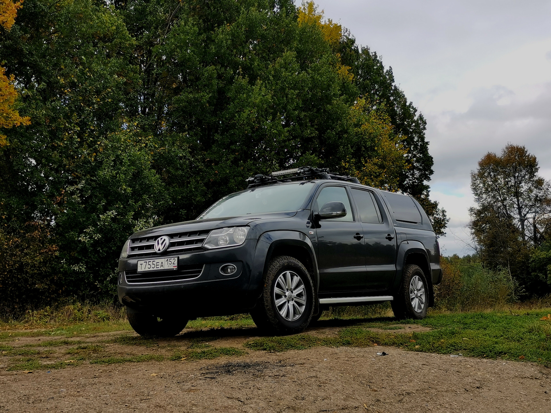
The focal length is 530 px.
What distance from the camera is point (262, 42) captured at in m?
28.0

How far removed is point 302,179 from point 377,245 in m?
1.76

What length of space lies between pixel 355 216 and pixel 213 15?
76.3 feet

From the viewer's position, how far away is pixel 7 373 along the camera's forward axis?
444cm

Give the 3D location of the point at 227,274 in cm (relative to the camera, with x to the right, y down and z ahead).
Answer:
(-50, 70, 552)

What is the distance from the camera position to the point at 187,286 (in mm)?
5566

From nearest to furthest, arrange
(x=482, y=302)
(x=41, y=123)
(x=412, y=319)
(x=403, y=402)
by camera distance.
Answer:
(x=403, y=402) < (x=412, y=319) < (x=482, y=302) < (x=41, y=123)

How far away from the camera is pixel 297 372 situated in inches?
160

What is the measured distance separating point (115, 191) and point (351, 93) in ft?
59.6

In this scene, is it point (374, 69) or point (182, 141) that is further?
point (374, 69)

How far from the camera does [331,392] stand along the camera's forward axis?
140 inches

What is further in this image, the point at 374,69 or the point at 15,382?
the point at 374,69

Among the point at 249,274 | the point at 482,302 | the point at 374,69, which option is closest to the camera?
the point at 249,274

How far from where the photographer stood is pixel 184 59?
25.6 m

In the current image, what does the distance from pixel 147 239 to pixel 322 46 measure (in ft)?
84.7

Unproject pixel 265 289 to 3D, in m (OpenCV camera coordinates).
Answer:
(-0.10, 0.89, 5.72)

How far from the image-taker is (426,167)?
40.2m

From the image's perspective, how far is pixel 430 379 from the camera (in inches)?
156

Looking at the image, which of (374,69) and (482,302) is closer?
(482,302)

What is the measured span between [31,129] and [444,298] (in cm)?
1556

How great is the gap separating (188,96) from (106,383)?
22.1 metres

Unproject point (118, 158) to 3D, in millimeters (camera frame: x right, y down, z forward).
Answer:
(-5208, -1587, 17766)

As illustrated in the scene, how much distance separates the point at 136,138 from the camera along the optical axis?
65.5ft
